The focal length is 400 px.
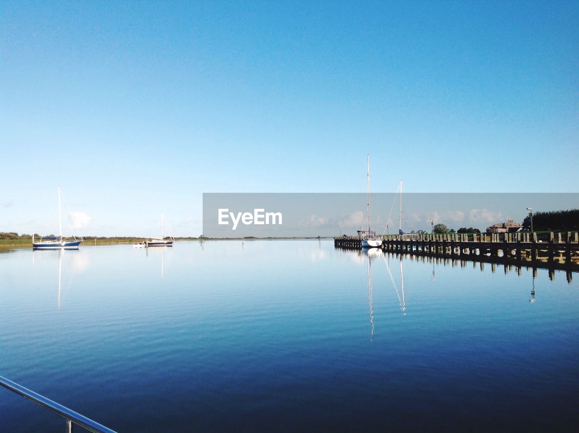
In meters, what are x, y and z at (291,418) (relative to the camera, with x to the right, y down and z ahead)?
(0.05, 4.47, 8.80)

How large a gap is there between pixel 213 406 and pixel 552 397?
8097mm

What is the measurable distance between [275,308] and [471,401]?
14146 millimetres

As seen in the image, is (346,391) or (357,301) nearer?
(346,391)

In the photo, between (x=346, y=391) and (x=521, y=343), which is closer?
(x=346, y=391)

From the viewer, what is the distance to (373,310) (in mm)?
21672

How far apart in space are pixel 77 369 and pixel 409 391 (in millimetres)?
9907

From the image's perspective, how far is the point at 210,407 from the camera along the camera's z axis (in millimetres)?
9414

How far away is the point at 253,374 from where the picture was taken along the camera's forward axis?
11.6 meters

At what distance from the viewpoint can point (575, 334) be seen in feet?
50.8

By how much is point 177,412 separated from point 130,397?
171 cm

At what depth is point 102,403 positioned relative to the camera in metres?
9.72

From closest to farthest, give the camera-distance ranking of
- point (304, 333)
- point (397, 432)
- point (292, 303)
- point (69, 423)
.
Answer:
point (69, 423), point (397, 432), point (304, 333), point (292, 303)

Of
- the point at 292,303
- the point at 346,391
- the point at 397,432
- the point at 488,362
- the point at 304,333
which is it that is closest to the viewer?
the point at 397,432

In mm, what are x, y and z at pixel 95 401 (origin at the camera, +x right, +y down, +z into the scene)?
(-4825, 4589, 9867)

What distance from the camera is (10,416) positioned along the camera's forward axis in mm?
9047

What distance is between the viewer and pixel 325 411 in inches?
357

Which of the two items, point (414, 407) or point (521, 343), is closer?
point (414, 407)

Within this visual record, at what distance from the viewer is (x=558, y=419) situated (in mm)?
8461

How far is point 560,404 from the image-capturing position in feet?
29.9

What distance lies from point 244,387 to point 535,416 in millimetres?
6865

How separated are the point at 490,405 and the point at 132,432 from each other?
7.99 m

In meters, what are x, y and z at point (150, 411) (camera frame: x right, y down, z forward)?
(-3.23, 4.54, 9.23)
